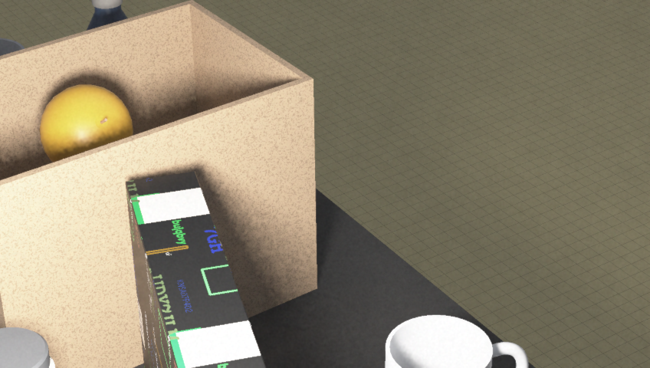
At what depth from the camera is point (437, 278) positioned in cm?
250.2

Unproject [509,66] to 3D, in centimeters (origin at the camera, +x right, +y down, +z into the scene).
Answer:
(41.8, -26.7, 319.3)

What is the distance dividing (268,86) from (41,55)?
0.671ft

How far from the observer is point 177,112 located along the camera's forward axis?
4.505 ft

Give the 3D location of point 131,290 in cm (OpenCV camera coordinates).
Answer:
(-16.2, 8.9, 117.7)

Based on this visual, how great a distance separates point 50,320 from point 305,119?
0.27 m

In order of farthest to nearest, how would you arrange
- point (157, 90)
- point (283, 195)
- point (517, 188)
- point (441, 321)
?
point (517, 188), point (157, 90), point (283, 195), point (441, 321)

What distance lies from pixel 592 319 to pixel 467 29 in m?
1.14

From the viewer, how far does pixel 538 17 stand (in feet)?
11.19

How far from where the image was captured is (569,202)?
8.882 feet

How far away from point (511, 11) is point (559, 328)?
1.25 metres

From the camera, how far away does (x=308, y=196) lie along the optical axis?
49.31 inches

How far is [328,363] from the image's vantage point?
1218 millimetres

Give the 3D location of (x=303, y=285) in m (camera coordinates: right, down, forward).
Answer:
(-0.020, 0.094, 1.298)

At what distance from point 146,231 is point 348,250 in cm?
36.2

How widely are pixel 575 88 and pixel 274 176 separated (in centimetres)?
198.4

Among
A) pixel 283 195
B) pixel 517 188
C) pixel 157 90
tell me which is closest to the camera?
pixel 283 195

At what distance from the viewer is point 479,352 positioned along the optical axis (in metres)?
1.13

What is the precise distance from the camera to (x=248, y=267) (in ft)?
4.09

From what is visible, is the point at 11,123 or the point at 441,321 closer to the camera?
the point at 441,321

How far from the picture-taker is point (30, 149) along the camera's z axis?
50.83 inches

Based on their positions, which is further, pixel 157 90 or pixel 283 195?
pixel 157 90

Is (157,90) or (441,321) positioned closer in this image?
(441,321)
